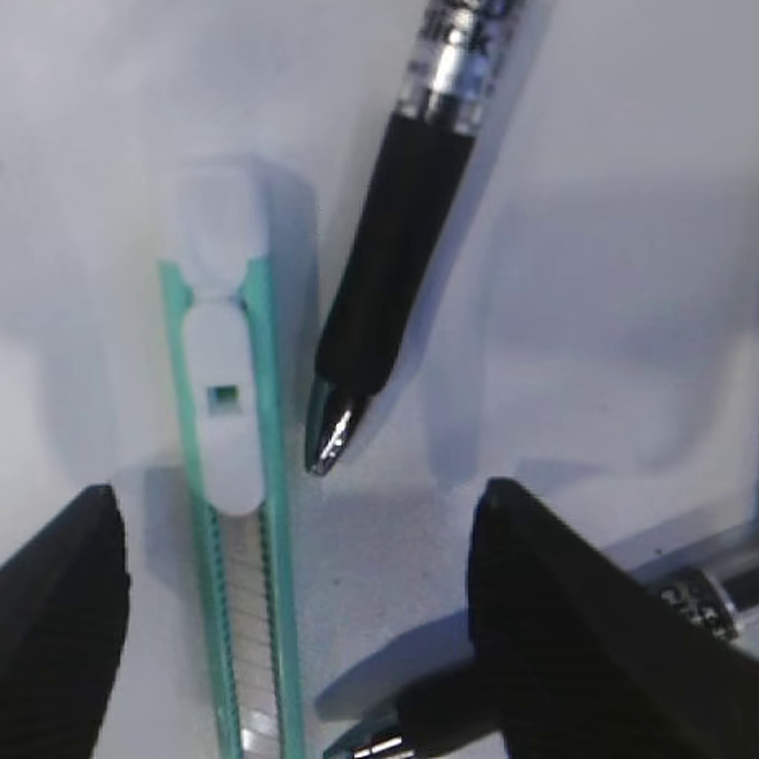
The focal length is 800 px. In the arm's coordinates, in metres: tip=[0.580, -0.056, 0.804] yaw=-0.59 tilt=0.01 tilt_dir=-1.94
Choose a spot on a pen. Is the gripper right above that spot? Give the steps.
Pen: pixel (468, 26)
Spot straight below the gripper: (292, 488)
Offset right in the picture ≈ 0.021 m
Offset up in the picture ≈ 0.067 m
Picture right, in the arm's axes = (cos(yaw), sin(yaw)) = (cos(-0.59), sin(-0.59)) = (0.831, -0.556)
Picture up, in the arm's axes = (-sin(yaw), cos(yaw)) = (0.556, 0.831)
Move = offset right × picture right + offset up × picture up = 0.021 × (0.831, -0.556) + 0.067 × (0.556, 0.831) = (0.055, 0.044) m
Goal = tip + move = (0.580, -0.056) + (0.055, 0.044) = (0.635, -0.012) m
Distance to move = √(0.055² + 0.044²) = 0.070 m
Lined up (within 0.02 m)? 0.070 ≥ 0.02, so no
